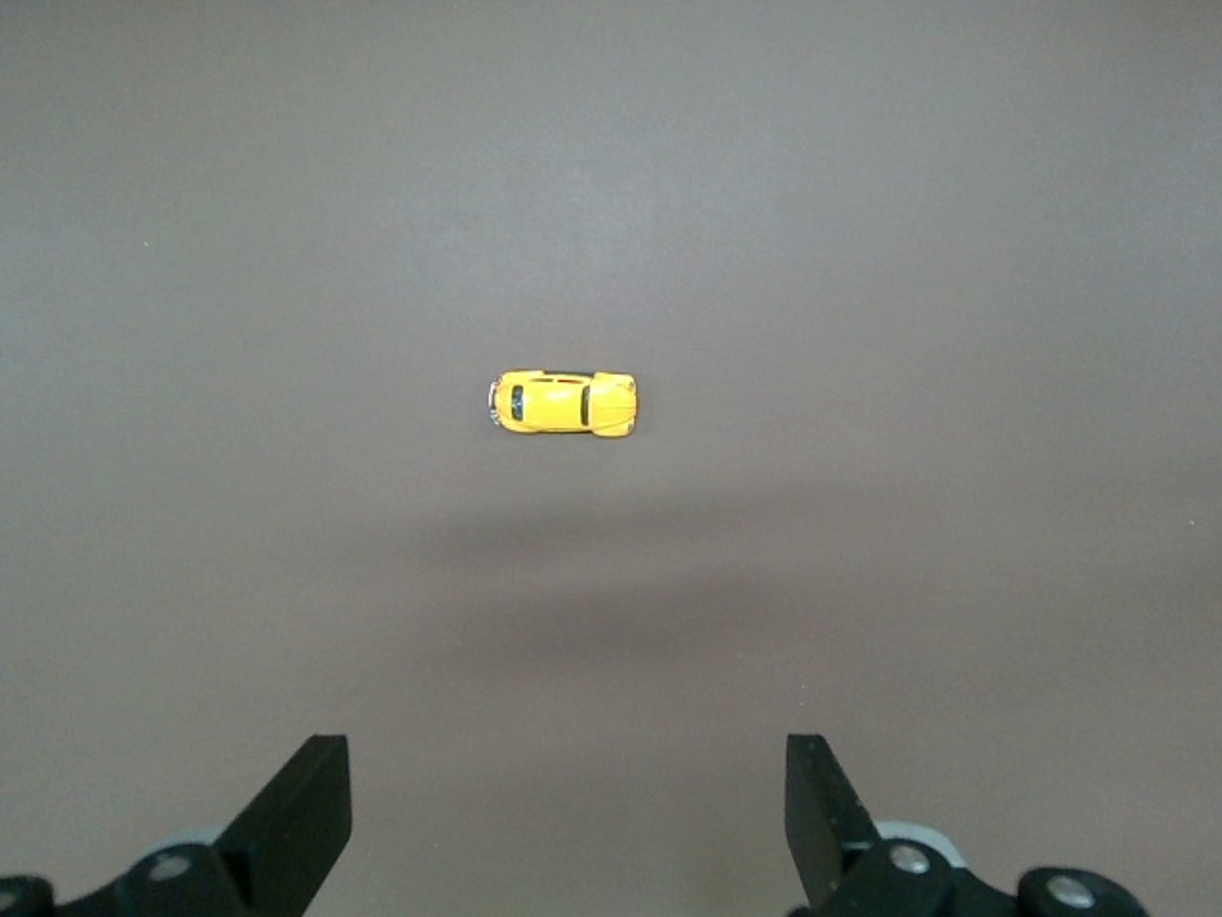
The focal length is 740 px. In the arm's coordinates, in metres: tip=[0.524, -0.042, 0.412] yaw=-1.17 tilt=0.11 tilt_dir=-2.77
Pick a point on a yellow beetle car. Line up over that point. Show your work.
Yellow beetle car: pixel (527, 400)
Going straight down, the gripper lands at: (605, 439)
Offset right in the picture ≈ -0.056 m
Offset up in the picture ≈ 0.035 m
Picture right, in the arm's axes = (cos(yaw), sin(yaw)) = (cos(-1.17), sin(-1.17)) = (0.390, -0.921)
Picture up, in the arm's axes = (-sin(yaw), cos(yaw)) = (0.921, 0.390)
Move = offset right × picture right + offset up × picture up = -0.056 × (0.390, -0.921) + 0.035 × (0.921, 0.390) = (0.010, 0.065) m
New position = tip + move = (0.524, -0.042) + (0.010, 0.065) = (0.534, 0.023) m
Distance to move = √(0.010² + 0.065²) = 0.066 m
Lined up before the move (within 0.02 m)? 0.066 ≥ 0.02, so no
